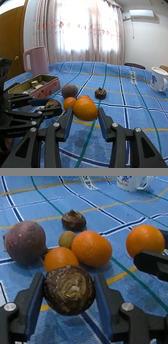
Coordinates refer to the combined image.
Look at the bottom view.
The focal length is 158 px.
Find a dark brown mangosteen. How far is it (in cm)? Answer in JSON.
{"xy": [69, 293], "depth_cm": 9.9}
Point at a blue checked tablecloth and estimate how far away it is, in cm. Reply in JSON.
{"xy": [125, 205], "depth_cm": 33.7}
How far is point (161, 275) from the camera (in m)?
0.098
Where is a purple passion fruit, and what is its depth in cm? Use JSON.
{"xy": [25, 242], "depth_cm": 16.2}
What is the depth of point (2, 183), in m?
0.371
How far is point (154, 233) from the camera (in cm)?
12.0
